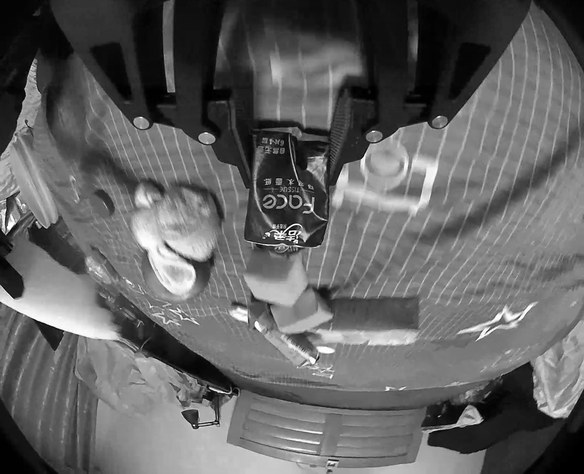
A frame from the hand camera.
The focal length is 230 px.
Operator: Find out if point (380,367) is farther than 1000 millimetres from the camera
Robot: No
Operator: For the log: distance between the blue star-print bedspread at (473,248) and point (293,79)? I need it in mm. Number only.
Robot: 175
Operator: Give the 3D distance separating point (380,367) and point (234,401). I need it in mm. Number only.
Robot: 1593
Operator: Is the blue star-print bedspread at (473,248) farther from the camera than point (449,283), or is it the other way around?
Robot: point (449,283)
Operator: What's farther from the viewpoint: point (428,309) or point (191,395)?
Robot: point (191,395)
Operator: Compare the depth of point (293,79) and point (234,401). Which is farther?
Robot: point (234,401)
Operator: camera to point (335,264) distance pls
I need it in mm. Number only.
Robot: 190
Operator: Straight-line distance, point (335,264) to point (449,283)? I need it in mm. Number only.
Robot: 116
